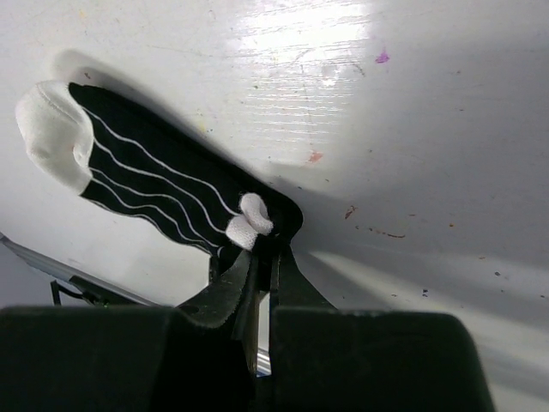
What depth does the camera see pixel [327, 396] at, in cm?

approx. 3 cm

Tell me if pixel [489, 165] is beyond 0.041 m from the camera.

yes

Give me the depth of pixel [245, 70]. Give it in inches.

approx. 4 in

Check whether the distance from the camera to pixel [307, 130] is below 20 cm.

yes

